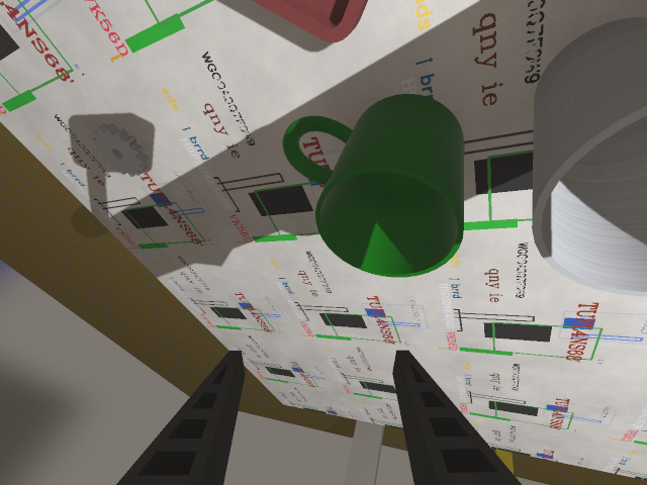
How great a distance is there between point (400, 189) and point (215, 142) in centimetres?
16.7

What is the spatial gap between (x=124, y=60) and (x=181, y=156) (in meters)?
0.085

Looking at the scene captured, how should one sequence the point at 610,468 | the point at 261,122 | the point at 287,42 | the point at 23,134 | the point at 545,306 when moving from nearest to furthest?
1. the point at 287,42
2. the point at 261,122
3. the point at 545,306
4. the point at 23,134
5. the point at 610,468

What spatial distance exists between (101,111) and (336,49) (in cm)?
23.5

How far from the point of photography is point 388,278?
0.349 meters

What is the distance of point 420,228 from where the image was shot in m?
0.226

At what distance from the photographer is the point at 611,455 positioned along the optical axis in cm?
48.6

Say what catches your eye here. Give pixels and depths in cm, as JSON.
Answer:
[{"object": "mug", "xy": [385, 203], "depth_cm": 25.6}, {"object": "cup", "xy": [607, 178], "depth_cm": 17.4}]

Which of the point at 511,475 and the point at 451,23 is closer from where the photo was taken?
the point at 511,475

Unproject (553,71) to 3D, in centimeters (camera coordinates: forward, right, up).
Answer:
(16.6, 11.8, 8.8)

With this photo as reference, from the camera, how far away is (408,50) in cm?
19.4

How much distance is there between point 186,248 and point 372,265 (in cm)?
30.1

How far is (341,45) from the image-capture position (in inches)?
8.01

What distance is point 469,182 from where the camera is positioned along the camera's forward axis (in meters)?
0.243

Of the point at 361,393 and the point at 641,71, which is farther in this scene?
the point at 361,393

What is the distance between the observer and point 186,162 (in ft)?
1.033

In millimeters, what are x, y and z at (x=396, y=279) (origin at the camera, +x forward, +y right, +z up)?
(346, 78, -40)

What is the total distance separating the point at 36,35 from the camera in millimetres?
264
